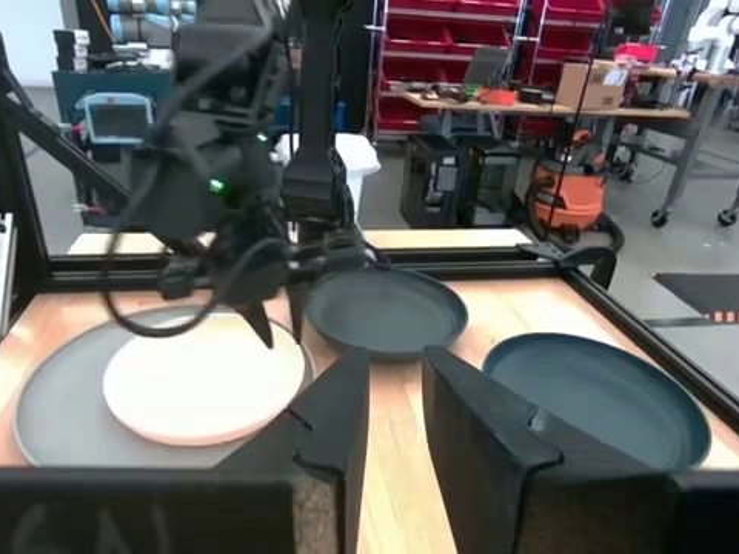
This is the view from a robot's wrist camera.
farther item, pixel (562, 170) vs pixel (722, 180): pixel (722, 180)
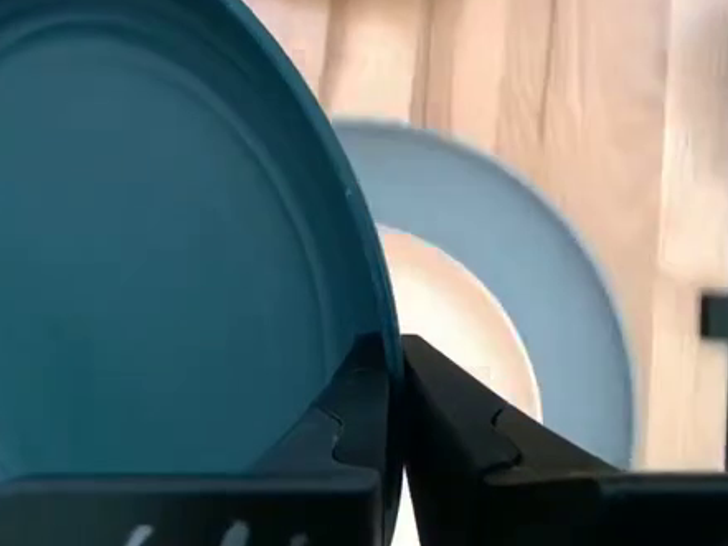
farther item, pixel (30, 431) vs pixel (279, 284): pixel (30, 431)
